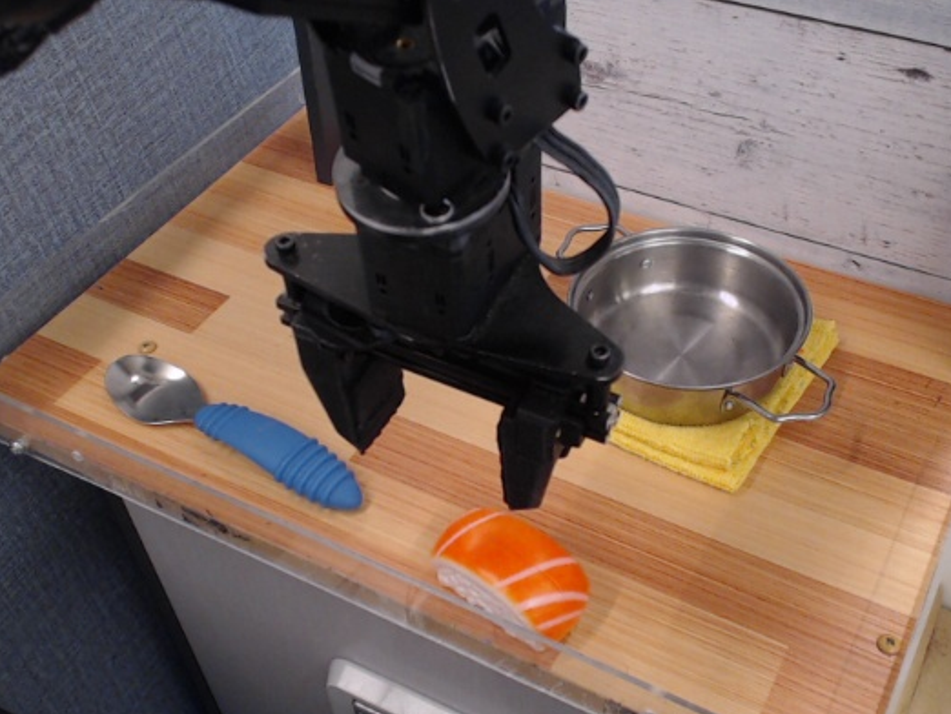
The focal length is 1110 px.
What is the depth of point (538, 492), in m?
0.31
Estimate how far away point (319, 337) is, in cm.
29.8
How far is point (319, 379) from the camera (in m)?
0.31
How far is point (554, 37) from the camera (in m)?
0.23
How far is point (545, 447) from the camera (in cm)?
28.5
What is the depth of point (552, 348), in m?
0.27
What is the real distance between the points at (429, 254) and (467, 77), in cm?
5.3
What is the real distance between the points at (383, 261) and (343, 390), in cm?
5.9
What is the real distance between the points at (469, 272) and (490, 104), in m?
0.05
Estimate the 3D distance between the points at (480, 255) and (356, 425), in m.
0.09
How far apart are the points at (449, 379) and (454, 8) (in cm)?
12.3
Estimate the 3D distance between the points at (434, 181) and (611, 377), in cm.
6.8
